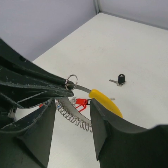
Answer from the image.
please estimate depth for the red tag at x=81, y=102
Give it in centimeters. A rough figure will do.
48
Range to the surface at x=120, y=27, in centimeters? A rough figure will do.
69
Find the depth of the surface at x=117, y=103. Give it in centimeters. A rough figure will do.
45
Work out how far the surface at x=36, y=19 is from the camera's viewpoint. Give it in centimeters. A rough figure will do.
68
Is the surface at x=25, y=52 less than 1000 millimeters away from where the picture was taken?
yes
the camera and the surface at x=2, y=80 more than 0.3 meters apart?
no
